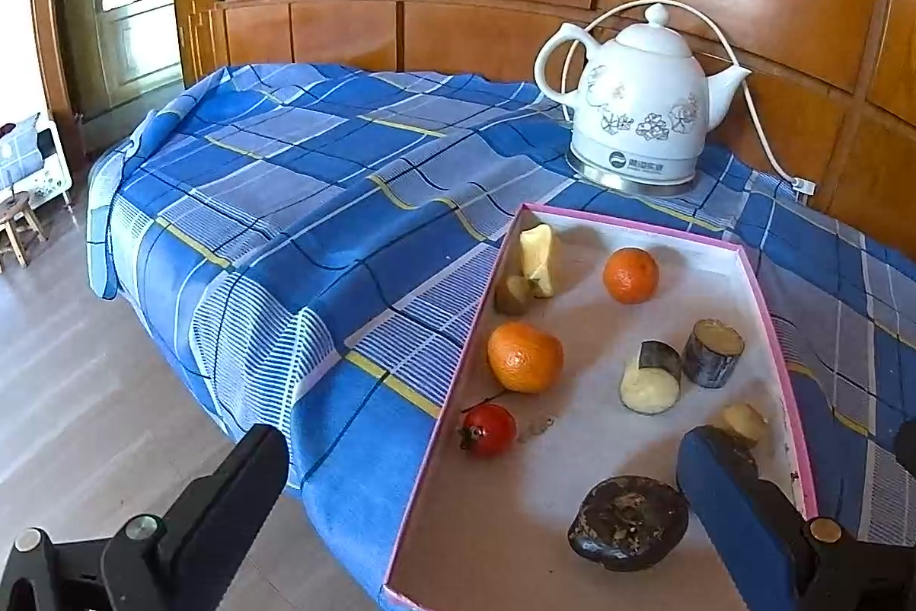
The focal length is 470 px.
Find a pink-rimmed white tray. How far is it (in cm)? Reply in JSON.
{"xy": [714, 286], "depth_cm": 33.8}
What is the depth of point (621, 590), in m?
0.166
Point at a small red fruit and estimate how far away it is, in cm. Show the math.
Location: (486, 428)
Opposite edges: (488, 402), (488, 457)
Apparent size = 457 - 402 = 55 px
True size ~ 2.6 cm
Distance = focal length * true size / apparent size = 470 * 2.6 / 55 = 22.2 cm
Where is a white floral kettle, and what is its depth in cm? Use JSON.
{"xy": [639, 115], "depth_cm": 41.3}
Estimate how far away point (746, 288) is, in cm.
30.8
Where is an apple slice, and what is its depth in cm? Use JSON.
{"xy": [538, 259], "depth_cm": 30.6}
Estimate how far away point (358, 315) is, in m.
0.289
